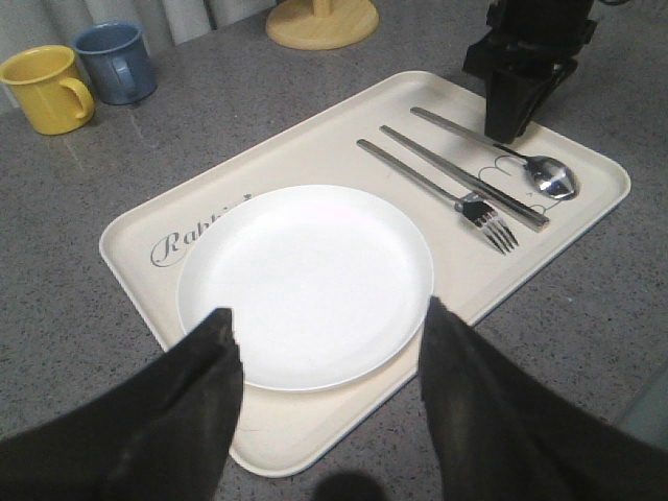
- far object the spot at pixel (127, 363) vs the spot at pixel (196, 111): the spot at pixel (196, 111)
- farther from camera (the spot at pixel (272, 332) vs the spot at pixel (471, 383)): the spot at pixel (272, 332)
- the spot at pixel (466, 24) depth (from camera): 65 cm
- farther one between the spot at pixel (468, 43) and the spot at pixel (507, 388): the spot at pixel (468, 43)
- straight-line distance the spot at pixel (196, 111) to the spot at pixel (507, 388): 53 cm
